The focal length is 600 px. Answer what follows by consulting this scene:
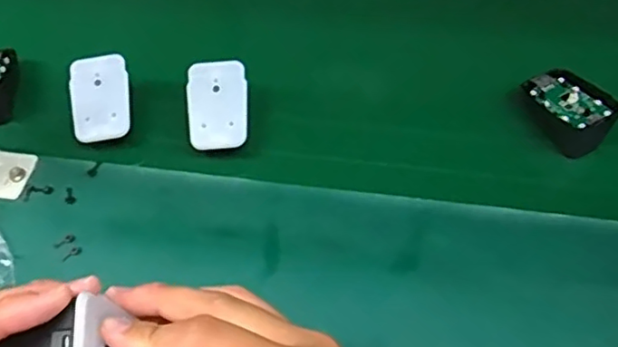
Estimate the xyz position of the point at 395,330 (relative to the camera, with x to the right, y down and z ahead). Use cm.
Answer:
(5.4, 9.9, 37.5)

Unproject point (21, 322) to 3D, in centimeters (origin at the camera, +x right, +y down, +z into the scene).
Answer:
(-10.9, 5.6, 22.7)

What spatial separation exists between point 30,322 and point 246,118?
0.249 m

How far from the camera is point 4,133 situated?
50.2 centimetres

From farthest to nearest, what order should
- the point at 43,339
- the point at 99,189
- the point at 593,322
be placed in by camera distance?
the point at 99,189
the point at 593,322
the point at 43,339

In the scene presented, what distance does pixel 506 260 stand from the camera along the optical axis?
389 millimetres

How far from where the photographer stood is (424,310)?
1.243ft

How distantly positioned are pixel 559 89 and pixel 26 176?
41.2 centimetres

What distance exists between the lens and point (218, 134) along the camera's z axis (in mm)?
448

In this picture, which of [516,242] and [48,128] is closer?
[516,242]

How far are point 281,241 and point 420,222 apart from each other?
97mm

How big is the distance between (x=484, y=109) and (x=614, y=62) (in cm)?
13.4

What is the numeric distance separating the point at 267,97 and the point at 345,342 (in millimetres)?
217

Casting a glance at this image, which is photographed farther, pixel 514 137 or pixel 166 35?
pixel 166 35

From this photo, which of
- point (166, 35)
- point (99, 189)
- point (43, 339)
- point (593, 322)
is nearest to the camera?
point (43, 339)

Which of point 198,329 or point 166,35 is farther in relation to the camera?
point 166,35

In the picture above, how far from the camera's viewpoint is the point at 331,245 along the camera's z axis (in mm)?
410

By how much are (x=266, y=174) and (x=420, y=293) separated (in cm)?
14.5

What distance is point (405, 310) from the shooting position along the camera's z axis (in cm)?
38.0

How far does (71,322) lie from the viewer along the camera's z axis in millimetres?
232

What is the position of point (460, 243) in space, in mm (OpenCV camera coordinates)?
(102, 47, 400)

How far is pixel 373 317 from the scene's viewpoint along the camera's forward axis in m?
0.380

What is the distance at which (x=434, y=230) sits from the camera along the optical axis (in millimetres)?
407
